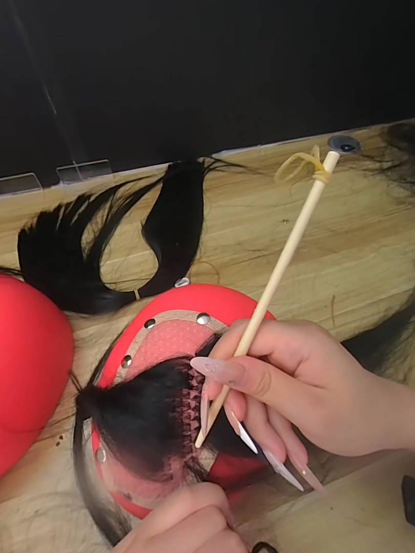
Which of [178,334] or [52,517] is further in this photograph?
[52,517]

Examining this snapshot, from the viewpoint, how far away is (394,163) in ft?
1.696

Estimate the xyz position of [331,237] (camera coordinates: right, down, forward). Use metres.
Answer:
(0.178, -0.055, 0.431)

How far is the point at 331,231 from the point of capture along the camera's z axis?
1.443 feet

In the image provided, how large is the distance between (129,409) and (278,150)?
52.5 cm

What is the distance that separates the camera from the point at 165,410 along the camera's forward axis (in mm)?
190

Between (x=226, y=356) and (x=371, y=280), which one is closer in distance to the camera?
(x=226, y=356)

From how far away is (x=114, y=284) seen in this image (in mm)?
381

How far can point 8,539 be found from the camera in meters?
0.243

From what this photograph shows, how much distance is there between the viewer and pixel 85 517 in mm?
251

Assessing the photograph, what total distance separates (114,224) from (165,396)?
31.6cm

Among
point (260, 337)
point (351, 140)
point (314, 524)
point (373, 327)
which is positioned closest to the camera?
point (260, 337)

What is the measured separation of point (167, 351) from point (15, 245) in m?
0.335

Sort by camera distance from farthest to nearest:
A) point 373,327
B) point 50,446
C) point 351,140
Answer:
point 351,140 → point 373,327 → point 50,446

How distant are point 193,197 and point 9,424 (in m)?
0.366

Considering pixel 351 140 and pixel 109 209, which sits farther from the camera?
pixel 351 140

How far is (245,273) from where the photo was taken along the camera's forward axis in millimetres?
398

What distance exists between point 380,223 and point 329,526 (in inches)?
15.15

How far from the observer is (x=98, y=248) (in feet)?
1.373

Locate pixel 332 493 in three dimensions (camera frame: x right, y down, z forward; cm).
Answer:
(10.8, 18.7, 26.0)

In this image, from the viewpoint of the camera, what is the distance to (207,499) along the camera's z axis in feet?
0.535

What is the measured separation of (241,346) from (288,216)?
0.329 metres

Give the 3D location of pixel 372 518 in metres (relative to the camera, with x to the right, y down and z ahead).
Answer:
(0.137, 0.202, 0.250)
